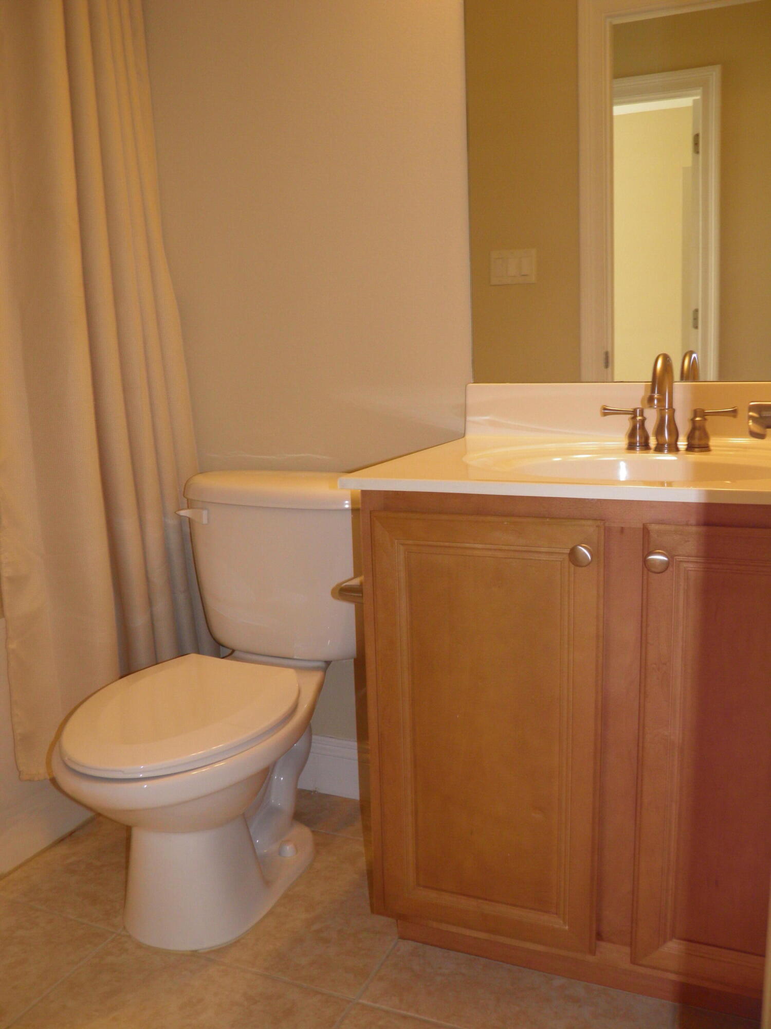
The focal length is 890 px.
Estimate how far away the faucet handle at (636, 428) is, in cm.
149.6
